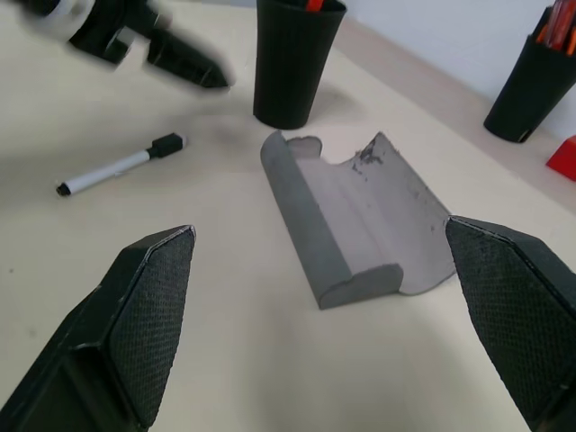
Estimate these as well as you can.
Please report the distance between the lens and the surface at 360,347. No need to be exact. I'd say 8 inches.
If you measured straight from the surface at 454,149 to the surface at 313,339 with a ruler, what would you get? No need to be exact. About 13 inches apart.
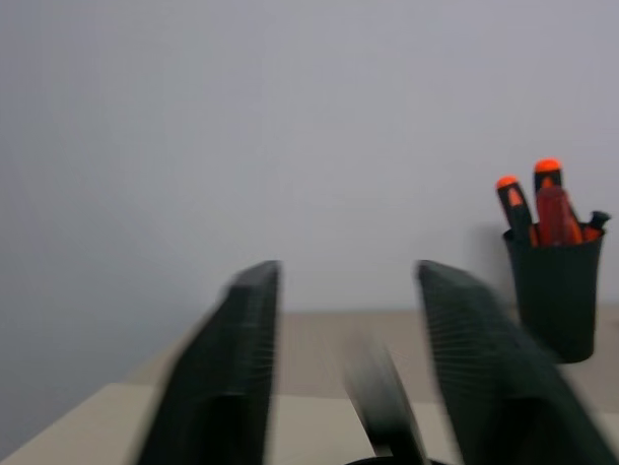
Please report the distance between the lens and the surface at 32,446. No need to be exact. I'd say 15 inches.
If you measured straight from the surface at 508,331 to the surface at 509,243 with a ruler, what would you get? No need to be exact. About 14 inches apart.
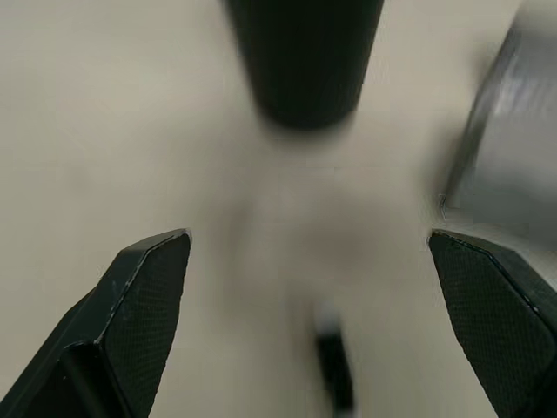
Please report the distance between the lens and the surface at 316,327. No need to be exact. I'd say 5 inches.
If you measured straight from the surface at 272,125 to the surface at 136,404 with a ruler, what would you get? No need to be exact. About 6 inches apart.
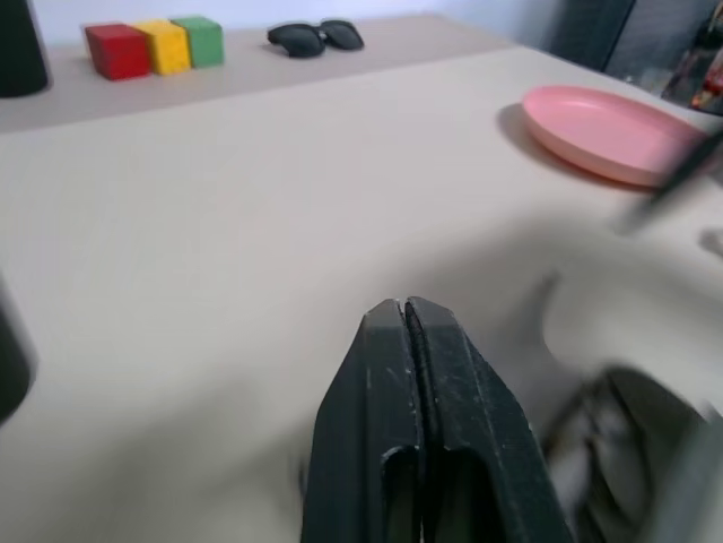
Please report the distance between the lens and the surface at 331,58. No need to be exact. I'd say 22 inches.
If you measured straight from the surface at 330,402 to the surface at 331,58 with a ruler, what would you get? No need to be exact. About 22 inches apart.
